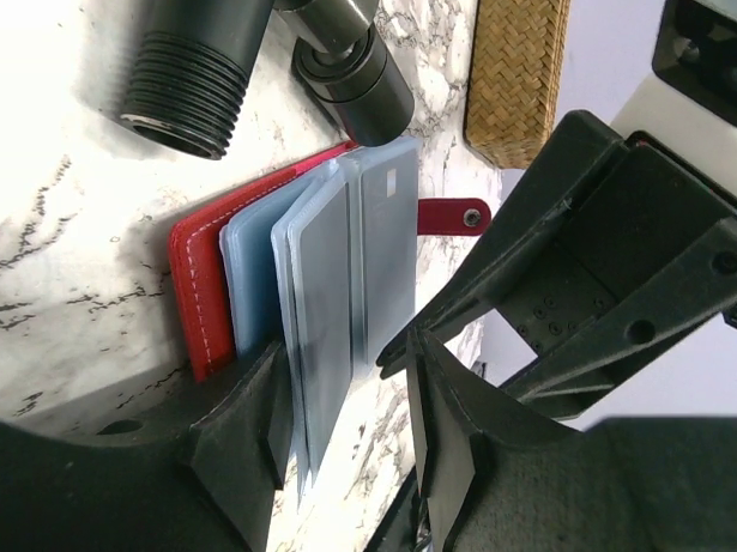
Operator: Identify the one closer to the camera: the point at (308,398) or the point at (397,11).
Robot: the point at (308,398)
Operator: Seen from the camera, which is farther off, the point at (114,125) or the point at (693,341)?
Robot: the point at (693,341)
Operator: what is distance of the point at (466,188) to the camera
(in cm)
Robot: 43.7 centimeters
Operator: How far away from the viewer does the point at (391,120) sit? (in cm)
Robot: 15.9 centimeters
Operator: The point at (198,74) is how far from the camera? (in cm)
Robot: 8.5 centimeters
